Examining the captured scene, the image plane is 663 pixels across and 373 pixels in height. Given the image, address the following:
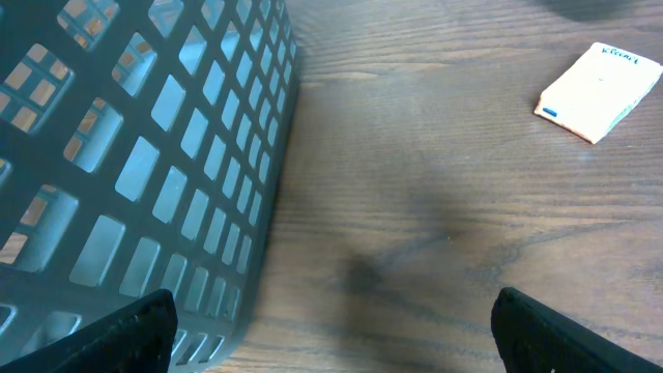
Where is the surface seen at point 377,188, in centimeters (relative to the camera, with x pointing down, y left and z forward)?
(0.1, -3.7, 28.8)

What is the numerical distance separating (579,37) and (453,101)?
0.14m

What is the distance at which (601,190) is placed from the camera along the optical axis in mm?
244

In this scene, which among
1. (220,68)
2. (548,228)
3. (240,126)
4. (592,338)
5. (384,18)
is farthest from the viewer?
(384,18)

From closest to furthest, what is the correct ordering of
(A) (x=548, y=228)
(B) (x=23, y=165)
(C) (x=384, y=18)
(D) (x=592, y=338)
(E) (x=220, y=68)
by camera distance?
(D) (x=592, y=338) < (B) (x=23, y=165) < (E) (x=220, y=68) < (A) (x=548, y=228) < (C) (x=384, y=18)

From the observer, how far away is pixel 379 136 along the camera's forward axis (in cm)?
31.3

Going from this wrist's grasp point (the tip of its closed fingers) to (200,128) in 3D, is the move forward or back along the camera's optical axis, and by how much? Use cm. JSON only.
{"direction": "forward", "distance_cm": 8.4}

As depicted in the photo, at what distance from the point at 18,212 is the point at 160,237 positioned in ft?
0.19

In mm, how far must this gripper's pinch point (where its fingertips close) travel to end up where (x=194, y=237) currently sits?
105

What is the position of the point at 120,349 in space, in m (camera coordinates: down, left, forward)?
(0.036, 0.047, 0.073)

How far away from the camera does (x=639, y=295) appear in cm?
20.9

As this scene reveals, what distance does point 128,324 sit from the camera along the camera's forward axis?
75 millimetres

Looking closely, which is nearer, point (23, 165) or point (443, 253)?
point (23, 165)

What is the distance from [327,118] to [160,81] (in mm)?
209

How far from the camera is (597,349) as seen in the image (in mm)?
60

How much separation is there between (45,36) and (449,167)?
0.851ft

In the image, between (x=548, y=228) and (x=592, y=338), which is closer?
(x=592, y=338)

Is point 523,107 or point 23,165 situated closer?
point 23,165

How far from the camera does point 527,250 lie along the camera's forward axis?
23.7 cm

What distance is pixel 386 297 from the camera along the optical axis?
243 mm

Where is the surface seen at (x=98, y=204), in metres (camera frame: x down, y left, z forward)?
(0.006, 0.081, 0.115)

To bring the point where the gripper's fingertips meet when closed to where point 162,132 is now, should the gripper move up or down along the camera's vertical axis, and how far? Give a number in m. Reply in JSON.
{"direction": "up", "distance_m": 0.058}

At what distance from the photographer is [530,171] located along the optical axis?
0.26m

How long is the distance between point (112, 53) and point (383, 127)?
235 millimetres

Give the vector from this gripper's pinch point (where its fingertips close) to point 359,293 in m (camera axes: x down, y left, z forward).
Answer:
(0.045, -0.020, 0.154)

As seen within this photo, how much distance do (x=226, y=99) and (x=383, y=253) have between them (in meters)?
0.16

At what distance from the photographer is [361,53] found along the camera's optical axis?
1.232ft
